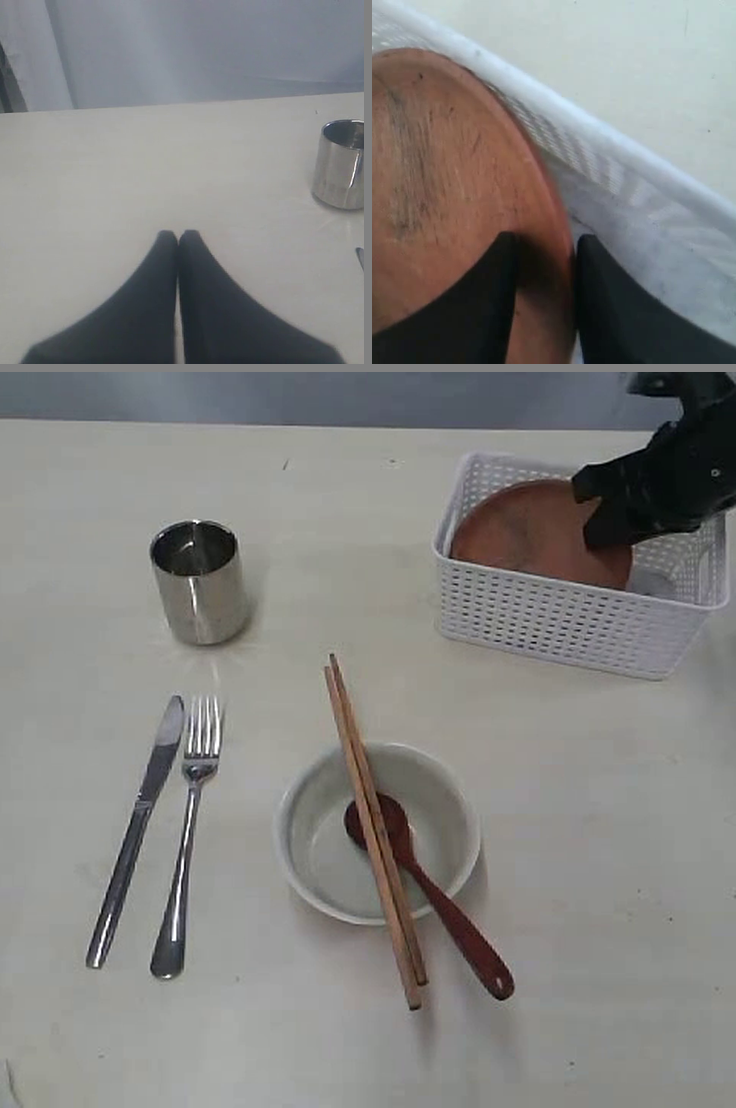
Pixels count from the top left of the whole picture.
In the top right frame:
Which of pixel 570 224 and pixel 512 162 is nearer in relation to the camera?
pixel 512 162

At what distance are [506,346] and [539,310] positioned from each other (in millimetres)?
56

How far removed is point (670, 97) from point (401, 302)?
0.470 ft

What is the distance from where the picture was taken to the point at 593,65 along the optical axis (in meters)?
0.172

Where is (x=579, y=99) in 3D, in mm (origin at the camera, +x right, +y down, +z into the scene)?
(12, -38, 172)

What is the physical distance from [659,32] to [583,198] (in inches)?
3.21

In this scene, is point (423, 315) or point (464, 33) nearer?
point (423, 315)

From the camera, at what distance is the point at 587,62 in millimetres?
173

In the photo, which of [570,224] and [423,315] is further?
[570,224]

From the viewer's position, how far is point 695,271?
15.7cm

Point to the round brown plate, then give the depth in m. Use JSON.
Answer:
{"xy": [424, 189], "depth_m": 0.142}

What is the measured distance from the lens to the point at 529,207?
4.42 inches

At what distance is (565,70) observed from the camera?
17.5 cm

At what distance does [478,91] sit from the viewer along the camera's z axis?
0.115 meters

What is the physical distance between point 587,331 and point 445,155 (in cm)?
8.5

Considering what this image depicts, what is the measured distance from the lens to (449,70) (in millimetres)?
118

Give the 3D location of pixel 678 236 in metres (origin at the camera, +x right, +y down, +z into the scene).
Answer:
(0.051, 0.022, 0.159)

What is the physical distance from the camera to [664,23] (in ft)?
0.548
